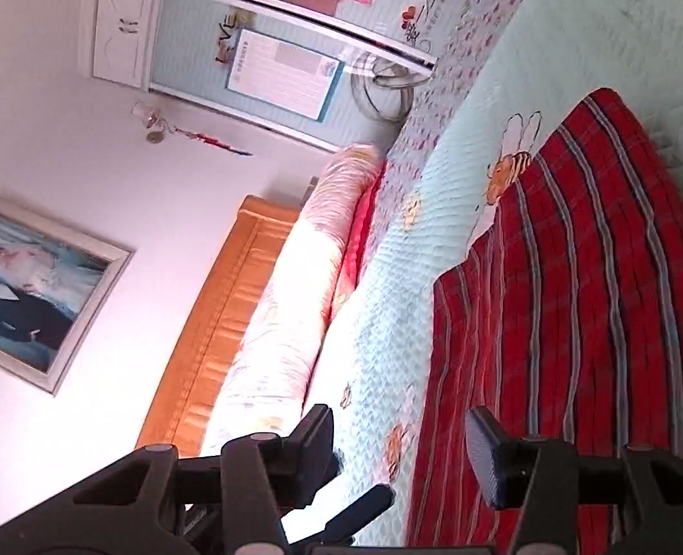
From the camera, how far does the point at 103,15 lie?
2.225 meters

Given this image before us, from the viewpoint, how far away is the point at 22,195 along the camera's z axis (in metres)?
1.908

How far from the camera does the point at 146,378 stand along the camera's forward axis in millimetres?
1729

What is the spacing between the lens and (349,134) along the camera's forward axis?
8.599ft

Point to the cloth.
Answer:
(589,320)

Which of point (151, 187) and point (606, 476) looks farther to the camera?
point (151, 187)

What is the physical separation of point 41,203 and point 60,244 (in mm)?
295

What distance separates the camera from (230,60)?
7.877ft

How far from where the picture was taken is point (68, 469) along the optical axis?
4.550 feet

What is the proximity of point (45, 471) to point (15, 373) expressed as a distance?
1.283 ft

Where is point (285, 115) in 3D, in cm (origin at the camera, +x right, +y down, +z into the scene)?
(-33.4, -91.9, 260.2)

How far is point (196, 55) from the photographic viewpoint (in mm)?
2398

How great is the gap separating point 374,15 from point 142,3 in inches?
50.83

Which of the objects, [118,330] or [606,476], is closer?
[606,476]

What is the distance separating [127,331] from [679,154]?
76.33 inches

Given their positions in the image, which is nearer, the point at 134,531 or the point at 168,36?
the point at 134,531

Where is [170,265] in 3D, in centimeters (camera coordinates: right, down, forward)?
(-77.4, -6.2, 206.4)

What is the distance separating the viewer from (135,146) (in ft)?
7.776
